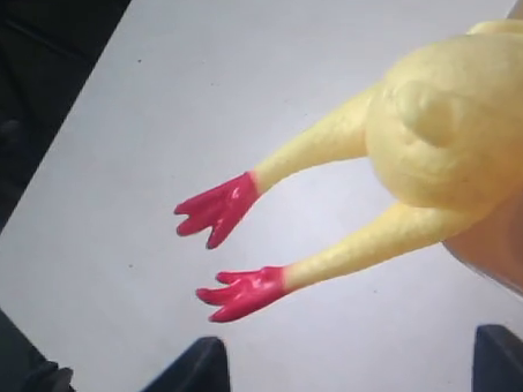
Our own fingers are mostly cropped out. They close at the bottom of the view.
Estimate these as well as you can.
Q1. Robot, how far are your fingertips from the chicken seen at (485, 129) in cm?
A1. About 14.1 cm.

